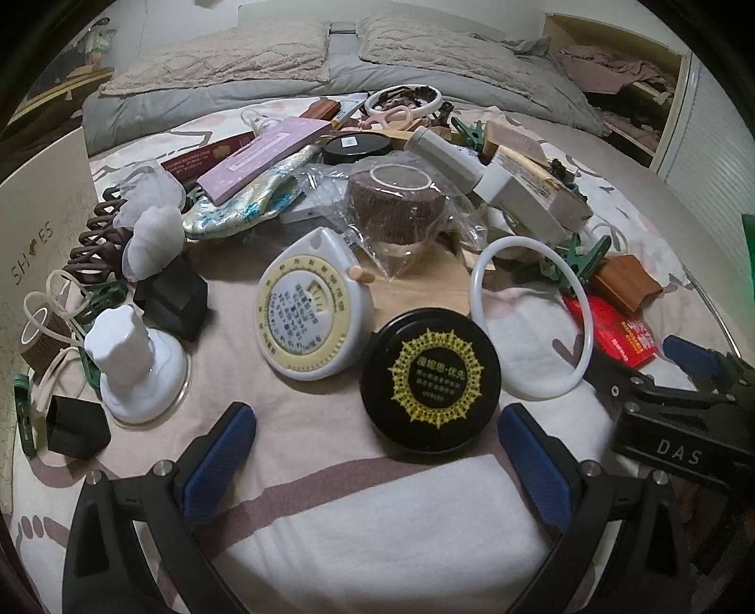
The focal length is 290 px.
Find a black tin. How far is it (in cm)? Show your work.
Pixel: (429, 385)
Edge pixels: (410, 450), (452, 311)
Size in the image = √((452 − 410)² + (450 − 311)²) = 145 px
True size ≈ 4.7 cm
Distance from the camera = focal length × true size ÷ size in the image = 290 × 4.7 ÷ 145 = 9.4 cm
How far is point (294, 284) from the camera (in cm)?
10.7
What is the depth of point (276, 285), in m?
0.110
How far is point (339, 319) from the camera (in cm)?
10.1
